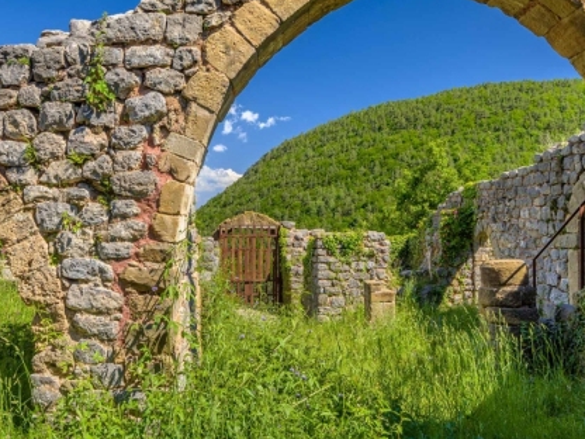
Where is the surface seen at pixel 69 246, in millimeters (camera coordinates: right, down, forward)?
(-1743, 217, 4467)

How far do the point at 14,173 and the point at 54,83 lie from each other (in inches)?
31.5

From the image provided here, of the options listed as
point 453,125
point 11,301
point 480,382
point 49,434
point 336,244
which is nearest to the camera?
point 49,434

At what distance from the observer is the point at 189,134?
14.9ft

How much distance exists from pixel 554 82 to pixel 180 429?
4742 centimetres

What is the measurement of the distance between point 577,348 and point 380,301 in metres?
3.91

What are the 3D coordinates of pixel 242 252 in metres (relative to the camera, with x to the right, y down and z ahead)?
(-1.23, 0.78, 14.24)

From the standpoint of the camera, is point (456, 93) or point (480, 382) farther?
point (456, 93)

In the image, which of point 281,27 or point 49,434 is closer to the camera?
point 49,434

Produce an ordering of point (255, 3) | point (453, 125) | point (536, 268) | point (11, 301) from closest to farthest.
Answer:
1. point (255, 3)
2. point (11, 301)
3. point (536, 268)
4. point (453, 125)

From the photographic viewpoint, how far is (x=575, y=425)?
5029 millimetres

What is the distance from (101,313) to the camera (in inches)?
174

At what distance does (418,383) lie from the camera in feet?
19.6

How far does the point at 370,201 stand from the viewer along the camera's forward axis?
3033cm

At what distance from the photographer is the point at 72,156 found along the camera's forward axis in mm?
4501

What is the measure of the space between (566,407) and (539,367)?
5.00ft

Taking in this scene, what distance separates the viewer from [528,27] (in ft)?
17.1

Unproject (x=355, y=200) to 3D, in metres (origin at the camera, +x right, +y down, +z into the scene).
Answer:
(2.95, -0.98, 31.12)

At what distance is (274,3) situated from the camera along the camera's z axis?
456 cm

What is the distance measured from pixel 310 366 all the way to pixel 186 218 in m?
1.50

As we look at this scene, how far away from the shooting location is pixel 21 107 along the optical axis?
15.1ft

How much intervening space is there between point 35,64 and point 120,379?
260 centimetres
